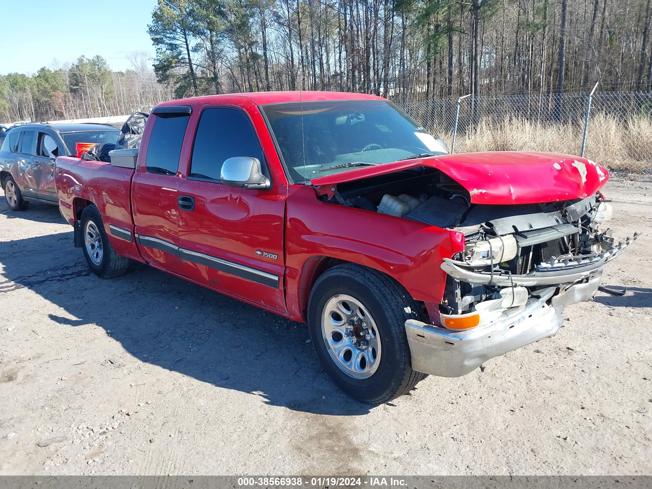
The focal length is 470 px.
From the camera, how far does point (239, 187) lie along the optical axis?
367 cm

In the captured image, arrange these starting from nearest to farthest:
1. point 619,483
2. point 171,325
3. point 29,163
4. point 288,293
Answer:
point 619,483 → point 288,293 → point 171,325 → point 29,163

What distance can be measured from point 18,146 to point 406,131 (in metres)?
9.99

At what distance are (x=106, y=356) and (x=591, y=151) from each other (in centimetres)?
1228

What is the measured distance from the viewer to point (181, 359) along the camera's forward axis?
3.91 meters

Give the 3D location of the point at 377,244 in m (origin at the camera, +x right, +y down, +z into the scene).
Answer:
(0.30, 0.00, 2.80)

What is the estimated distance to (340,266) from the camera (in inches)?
122

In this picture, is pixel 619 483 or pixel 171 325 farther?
pixel 171 325

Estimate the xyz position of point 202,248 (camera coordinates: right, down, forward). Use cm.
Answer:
(-109, 3, 418)

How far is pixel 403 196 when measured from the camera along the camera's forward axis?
10.1 ft

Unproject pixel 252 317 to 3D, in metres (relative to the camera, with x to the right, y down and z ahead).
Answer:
(-0.72, 0.71, 4.64)

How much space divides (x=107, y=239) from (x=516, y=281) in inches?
187

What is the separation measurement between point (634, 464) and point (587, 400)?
597 millimetres

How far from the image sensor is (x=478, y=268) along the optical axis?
8.75ft

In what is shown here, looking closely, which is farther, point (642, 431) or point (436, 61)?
point (436, 61)

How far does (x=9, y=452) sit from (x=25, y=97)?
305 feet

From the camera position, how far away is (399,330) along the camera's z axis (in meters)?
2.76

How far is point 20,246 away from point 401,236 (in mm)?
7468

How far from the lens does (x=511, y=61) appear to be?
31.9 m

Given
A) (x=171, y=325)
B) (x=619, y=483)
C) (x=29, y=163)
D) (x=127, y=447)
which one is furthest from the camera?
(x=29, y=163)

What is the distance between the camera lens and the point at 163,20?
3384 cm

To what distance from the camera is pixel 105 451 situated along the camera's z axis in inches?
112

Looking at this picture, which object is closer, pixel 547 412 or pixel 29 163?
pixel 547 412
